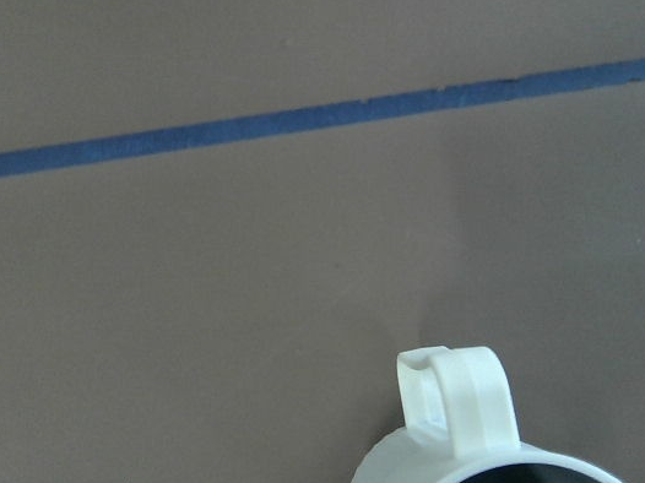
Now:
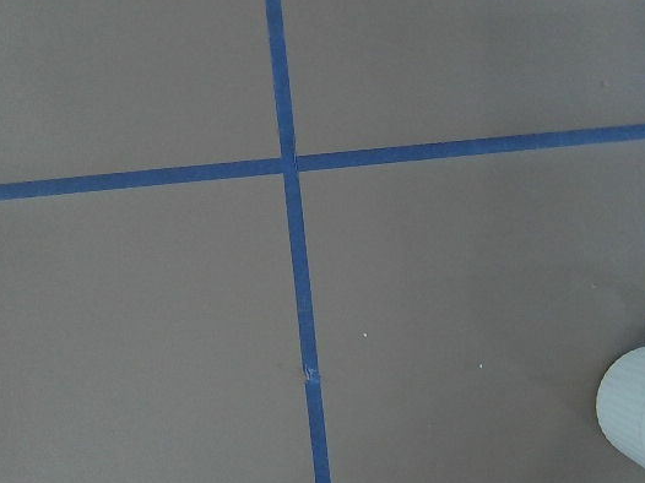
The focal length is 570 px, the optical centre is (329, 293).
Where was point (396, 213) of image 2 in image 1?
out of view
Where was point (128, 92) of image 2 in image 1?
out of view
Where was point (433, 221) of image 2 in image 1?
[32, 270]
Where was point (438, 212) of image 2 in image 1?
[39, 257]
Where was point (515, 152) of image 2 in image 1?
[155, 156]
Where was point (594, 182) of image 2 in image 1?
[283, 193]
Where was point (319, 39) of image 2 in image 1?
out of view
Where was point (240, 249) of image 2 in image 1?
out of view
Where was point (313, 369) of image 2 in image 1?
out of view
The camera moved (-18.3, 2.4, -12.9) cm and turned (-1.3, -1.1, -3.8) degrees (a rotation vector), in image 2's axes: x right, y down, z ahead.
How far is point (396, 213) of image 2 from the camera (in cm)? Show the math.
In image 1: out of view, so can't triangulate
Depth by eye ~ 36.4 cm
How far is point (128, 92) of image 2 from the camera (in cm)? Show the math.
In image 1: out of view, so can't triangulate
Depth by eye ~ 35.2 cm
